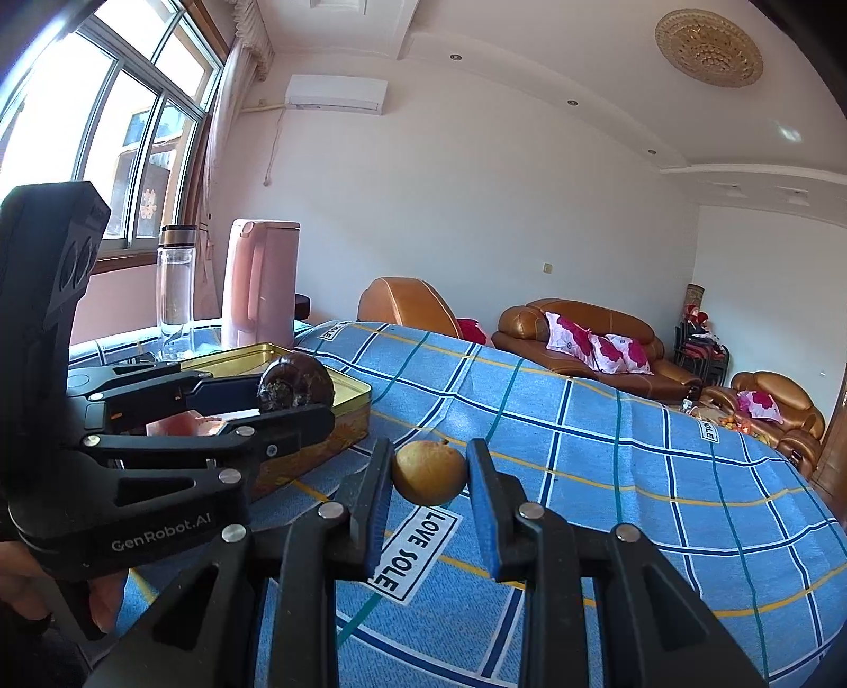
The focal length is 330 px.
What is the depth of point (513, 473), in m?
0.30
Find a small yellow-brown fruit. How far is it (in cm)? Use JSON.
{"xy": [430, 471], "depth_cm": 10.4}
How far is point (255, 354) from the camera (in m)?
0.39
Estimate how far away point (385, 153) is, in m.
2.17
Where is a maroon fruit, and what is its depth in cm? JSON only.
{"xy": [294, 382], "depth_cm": 14.3}
